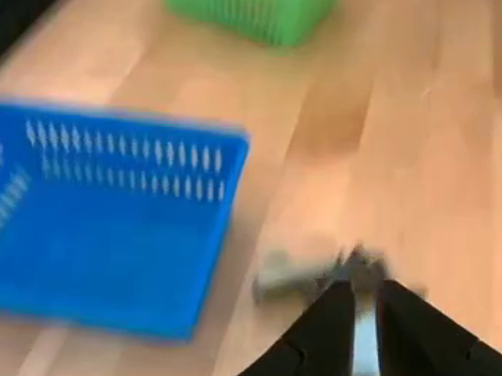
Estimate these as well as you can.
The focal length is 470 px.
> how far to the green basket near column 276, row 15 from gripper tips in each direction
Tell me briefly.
Estimate: 0.043 meters left, 0.080 meters up and 0.297 meters forward.
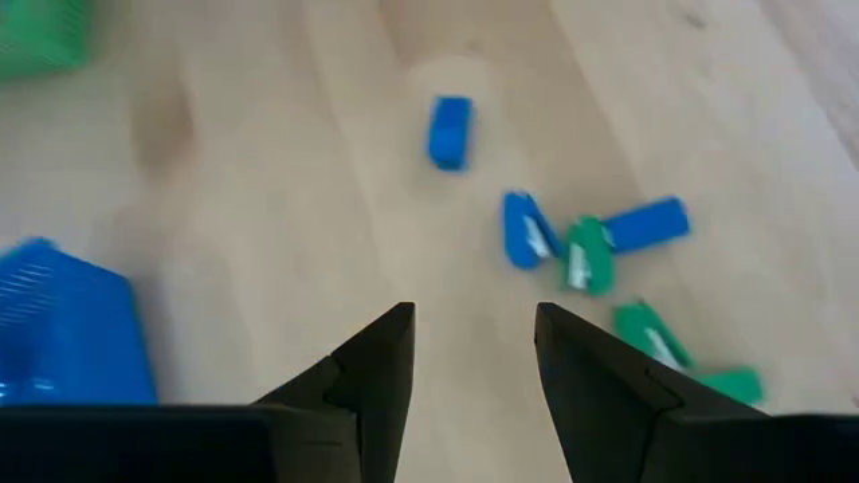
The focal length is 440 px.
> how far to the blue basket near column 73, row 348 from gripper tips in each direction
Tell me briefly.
Estimate: 0.185 meters left, 0.062 meters down and 0.081 meters forward.
